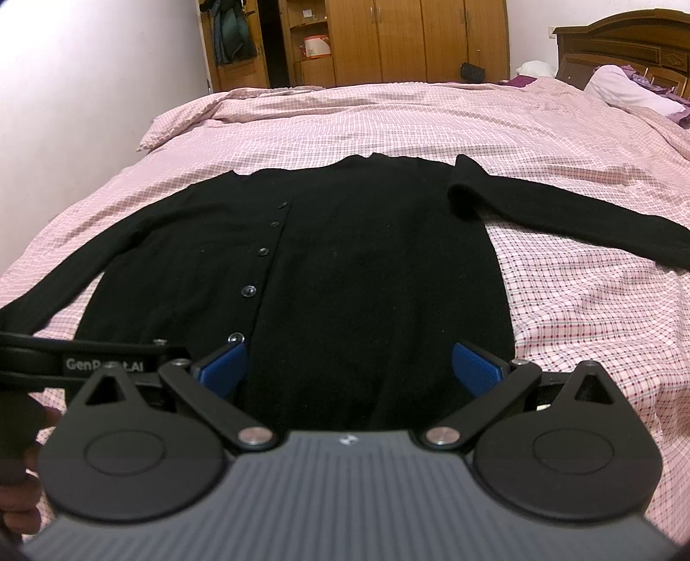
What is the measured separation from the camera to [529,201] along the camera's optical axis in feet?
1.061

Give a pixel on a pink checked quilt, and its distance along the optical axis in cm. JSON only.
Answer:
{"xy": [581, 302], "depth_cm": 21.0}

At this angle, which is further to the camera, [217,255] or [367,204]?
[367,204]

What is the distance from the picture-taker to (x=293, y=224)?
0.330 meters

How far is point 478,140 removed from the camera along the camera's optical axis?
0.529 metres

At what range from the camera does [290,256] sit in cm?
28.8

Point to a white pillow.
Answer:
(621, 88)

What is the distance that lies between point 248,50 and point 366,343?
10.619ft

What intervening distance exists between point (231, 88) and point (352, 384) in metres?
3.559

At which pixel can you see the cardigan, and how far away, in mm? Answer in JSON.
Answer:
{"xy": [367, 268], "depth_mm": 265}

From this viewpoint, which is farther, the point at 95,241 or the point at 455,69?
the point at 455,69

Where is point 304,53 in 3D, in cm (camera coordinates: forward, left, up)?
(258.3, 50.1, 213.6)

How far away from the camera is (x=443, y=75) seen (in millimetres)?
2426

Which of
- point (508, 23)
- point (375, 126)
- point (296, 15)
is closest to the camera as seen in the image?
point (375, 126)

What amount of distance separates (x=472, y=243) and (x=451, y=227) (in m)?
0.030

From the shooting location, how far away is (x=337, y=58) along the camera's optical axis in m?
2.398

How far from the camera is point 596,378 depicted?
69 millimetres

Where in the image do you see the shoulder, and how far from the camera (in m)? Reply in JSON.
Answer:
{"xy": [464, 190], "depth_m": 0.324}

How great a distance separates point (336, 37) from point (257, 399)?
9.824 feet

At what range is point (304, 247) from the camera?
0.297m

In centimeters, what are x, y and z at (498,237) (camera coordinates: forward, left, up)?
(28.8, -13.9, 3.2)
